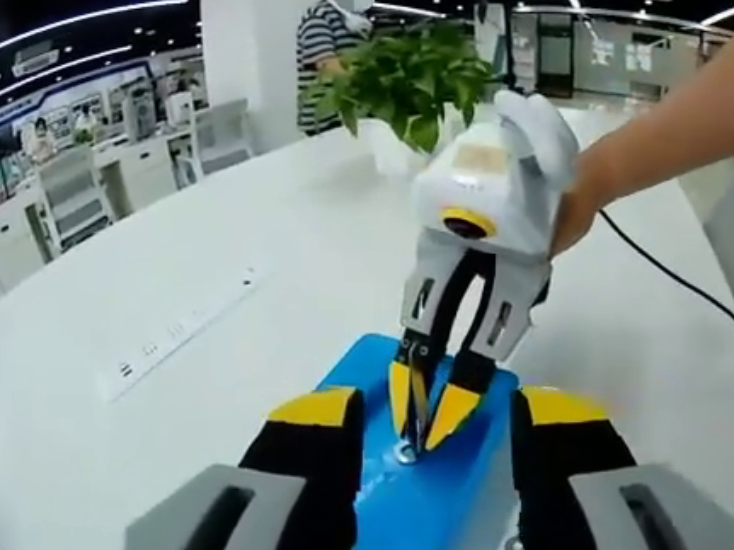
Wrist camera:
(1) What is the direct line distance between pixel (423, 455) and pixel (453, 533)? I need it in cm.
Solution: 6.4 cm
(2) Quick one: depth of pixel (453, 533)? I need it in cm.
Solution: 17.8 cm
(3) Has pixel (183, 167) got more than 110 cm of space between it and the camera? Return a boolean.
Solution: True
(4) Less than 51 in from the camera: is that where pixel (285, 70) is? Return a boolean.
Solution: False
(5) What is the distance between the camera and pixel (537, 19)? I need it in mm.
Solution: 4239 mm
